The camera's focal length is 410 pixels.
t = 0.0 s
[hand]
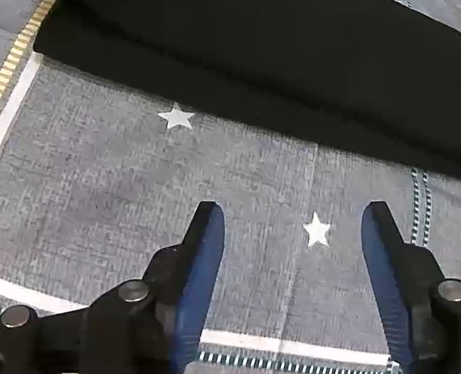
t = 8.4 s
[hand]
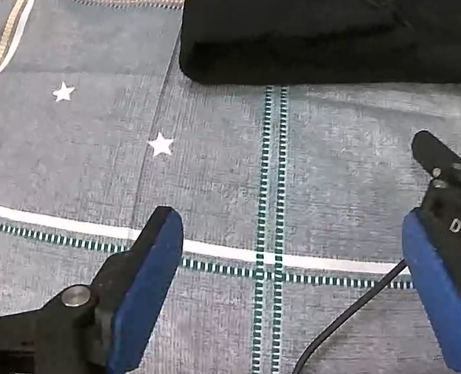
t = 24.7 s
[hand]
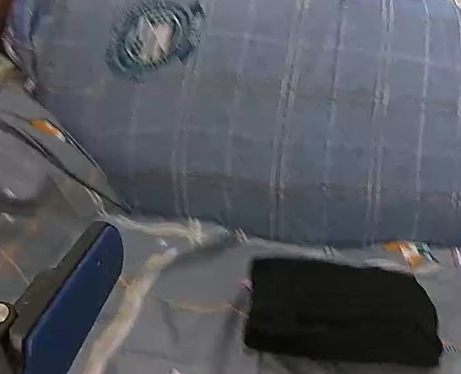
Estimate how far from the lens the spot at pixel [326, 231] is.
650 millimeters
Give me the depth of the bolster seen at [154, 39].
627 millimeters
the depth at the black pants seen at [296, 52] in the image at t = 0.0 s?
207 millimeters
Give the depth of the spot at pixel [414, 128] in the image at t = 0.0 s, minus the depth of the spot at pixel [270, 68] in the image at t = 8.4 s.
-38 millimeters
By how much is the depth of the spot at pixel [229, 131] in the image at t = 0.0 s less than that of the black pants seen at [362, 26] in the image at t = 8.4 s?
61 millimeters
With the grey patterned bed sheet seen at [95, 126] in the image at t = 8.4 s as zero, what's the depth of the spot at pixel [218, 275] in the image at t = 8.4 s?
-35 millimeters
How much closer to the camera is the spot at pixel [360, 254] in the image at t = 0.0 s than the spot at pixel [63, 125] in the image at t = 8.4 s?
52 millimeters
